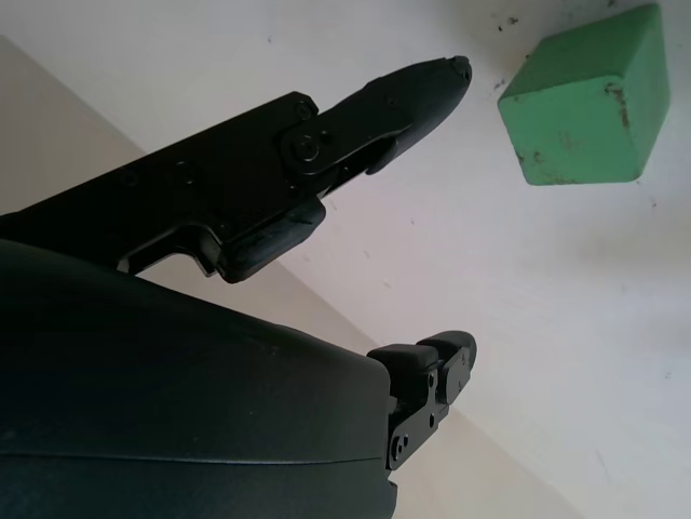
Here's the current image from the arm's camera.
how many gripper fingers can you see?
Two fingers
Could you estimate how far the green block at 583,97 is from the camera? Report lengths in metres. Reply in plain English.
About 0.153 m from the camera.
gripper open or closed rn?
Open, fingers apart
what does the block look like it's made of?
It looks like painted wood, with some of the paint worn or marked.
